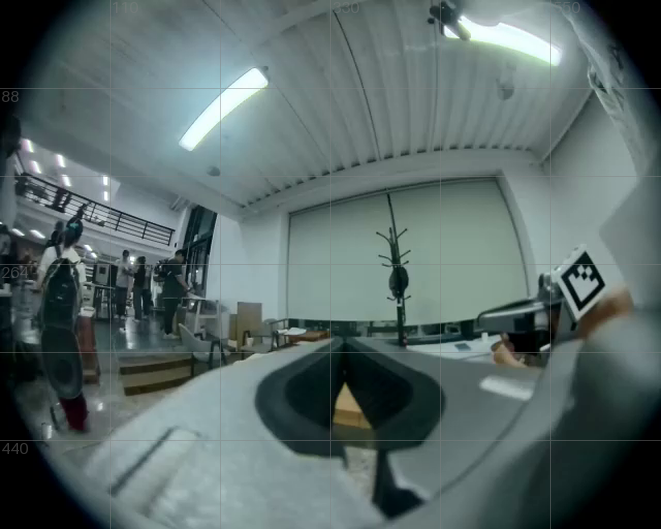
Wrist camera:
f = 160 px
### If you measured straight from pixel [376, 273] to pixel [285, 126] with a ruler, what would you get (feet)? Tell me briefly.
About 6.7 ft, straight-line.

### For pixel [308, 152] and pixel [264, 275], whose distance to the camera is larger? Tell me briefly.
It would be pixel [264, 275].

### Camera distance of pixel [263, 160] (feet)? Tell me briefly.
Approximately 5.9 ft.

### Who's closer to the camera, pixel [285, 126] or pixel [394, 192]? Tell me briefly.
The closer one is pixel [285, 126].

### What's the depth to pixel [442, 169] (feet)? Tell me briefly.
About 5.4 ft from the camera.

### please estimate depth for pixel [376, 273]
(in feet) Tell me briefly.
Around 6.4 ft.

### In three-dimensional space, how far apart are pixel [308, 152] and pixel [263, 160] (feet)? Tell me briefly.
Around 2.0 ft, point to point.

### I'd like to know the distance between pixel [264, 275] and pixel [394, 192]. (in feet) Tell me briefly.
approx 7.7 ft

